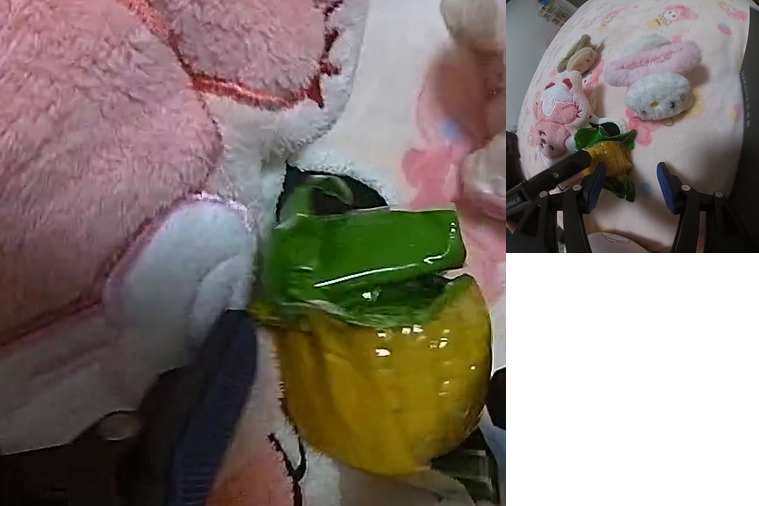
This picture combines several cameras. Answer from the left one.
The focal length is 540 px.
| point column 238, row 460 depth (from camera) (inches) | 5.0 |
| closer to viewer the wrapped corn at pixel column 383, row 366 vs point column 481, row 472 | wrapped corn at pixel column 383, row 366 |
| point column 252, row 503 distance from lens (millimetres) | 127 |
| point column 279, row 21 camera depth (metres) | 0.095 |
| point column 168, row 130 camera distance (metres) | 0.092 |
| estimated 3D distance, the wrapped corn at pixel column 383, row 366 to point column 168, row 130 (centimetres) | 7.0 |
